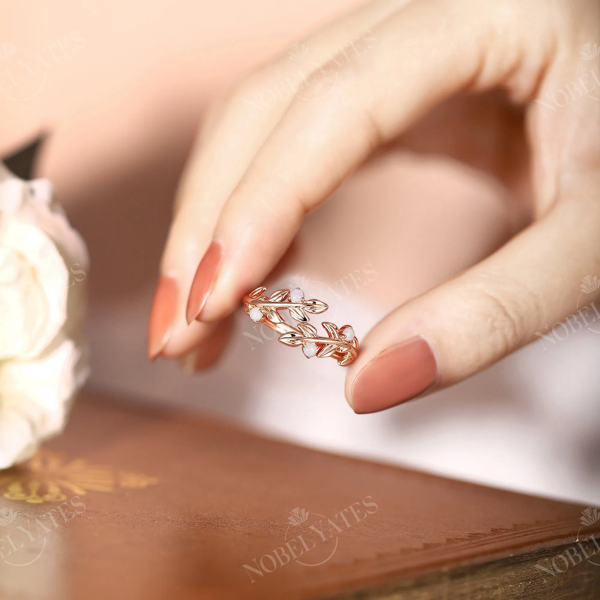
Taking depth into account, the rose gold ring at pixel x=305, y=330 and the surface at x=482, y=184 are 83 millimetres apart.
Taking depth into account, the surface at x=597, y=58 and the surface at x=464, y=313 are 56 millimetres apart.
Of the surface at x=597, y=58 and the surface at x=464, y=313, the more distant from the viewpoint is the surface at x=597, y=58.
